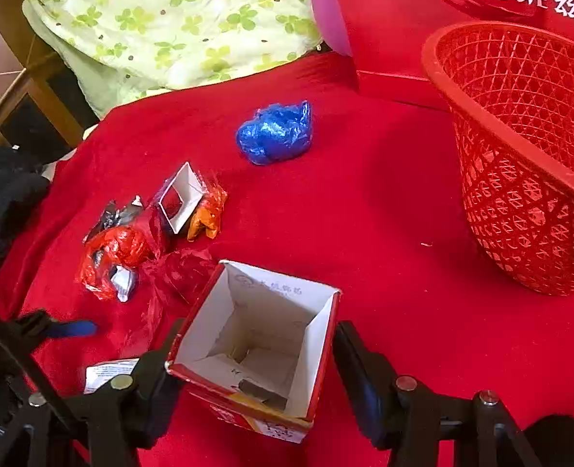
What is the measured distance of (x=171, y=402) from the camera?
0.077 m

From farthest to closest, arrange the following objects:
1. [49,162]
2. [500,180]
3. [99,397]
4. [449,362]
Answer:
[49,162] > [449,362] > [500,180] > [99,397]

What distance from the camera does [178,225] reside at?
11.97 inches

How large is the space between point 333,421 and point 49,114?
1220 millimetres

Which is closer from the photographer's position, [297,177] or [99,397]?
[99,397]

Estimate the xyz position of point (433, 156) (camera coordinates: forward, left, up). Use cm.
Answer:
(28.6, -15.8, 8.3)

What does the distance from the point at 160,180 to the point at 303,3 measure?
27.79 inches

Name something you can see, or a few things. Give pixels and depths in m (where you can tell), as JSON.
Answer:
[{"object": "tabletop", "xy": [400, 291], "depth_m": 0.211}, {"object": "blue crumpled wrapper", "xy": [274, 133], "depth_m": 0.321}, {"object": "red mesh basket", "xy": [546, 155]}]

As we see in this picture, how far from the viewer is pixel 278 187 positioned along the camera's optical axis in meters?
0.334

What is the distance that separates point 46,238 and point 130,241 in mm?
455

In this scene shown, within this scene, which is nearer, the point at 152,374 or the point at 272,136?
the point at 152,374

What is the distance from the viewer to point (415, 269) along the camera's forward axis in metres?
0.218

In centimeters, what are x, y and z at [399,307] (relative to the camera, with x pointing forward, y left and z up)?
(20.4, -8.4, -5.3)

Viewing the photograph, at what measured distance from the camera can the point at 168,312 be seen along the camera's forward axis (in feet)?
0.883

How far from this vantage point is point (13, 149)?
73.7 cm

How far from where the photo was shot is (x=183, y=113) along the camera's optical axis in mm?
630

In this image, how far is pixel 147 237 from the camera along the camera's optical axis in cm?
28.1

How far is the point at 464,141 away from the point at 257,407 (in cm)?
17.9
